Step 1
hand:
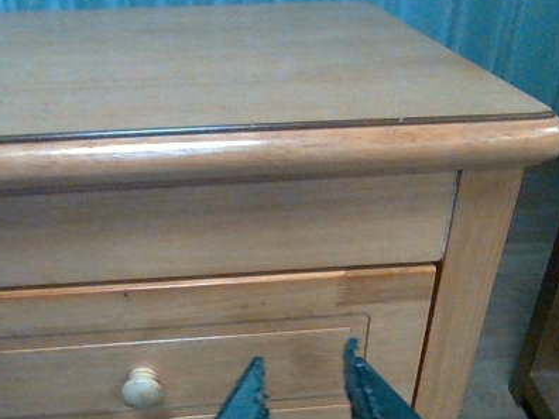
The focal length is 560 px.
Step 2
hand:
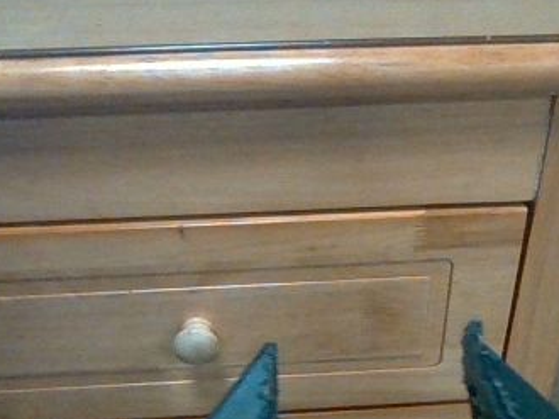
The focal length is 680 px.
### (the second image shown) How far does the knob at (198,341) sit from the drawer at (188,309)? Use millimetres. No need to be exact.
approximately 19 millimetres

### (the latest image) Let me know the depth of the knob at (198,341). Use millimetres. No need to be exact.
approximately 379 millimetres

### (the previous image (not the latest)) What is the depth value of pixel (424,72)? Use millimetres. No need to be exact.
approximately 381 millimetres

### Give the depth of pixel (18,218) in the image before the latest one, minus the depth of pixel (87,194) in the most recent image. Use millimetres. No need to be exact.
-55 millimetres

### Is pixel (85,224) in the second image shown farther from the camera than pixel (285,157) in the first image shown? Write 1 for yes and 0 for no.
1

